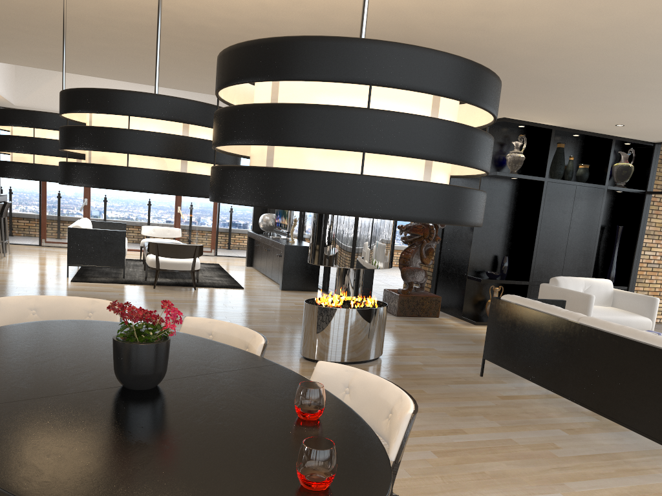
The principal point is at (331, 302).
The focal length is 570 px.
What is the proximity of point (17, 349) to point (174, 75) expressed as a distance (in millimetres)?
5301

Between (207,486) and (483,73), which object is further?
(207,486)

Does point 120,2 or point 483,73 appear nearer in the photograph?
point 483,73

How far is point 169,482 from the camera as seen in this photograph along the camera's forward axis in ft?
4.31

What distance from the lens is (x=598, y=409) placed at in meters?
3.96

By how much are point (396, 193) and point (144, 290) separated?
25.0 feet

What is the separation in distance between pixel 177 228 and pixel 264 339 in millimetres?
9561

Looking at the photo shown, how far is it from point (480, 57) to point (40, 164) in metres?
3.74

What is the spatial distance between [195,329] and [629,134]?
7.12 m

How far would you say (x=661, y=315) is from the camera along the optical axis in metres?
8.06

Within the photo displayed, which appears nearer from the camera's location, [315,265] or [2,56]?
[2,56]

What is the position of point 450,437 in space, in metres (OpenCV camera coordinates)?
(0.79, 0.89, 3.75)

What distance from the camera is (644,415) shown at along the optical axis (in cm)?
361

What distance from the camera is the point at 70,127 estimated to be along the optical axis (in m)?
1.56

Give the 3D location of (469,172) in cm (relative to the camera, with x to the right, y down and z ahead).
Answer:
(29, -28, 120)

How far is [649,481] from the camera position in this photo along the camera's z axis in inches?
133

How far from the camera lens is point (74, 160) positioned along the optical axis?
2285 mm

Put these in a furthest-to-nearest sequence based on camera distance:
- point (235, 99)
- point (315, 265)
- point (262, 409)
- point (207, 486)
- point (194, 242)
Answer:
1. point (194, 242)
2. point (315, 265)
3. point (262, 409)
4. point (207, 486)
5. point (235, 99)

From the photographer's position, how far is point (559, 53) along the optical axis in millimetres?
4382

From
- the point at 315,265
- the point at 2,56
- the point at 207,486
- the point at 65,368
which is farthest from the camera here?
the point at 315,265

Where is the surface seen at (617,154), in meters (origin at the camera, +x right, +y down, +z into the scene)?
(4.24, -2.19, 8.44)

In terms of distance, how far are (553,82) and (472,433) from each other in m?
3.46

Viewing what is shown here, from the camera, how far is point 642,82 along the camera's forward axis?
5.02 m
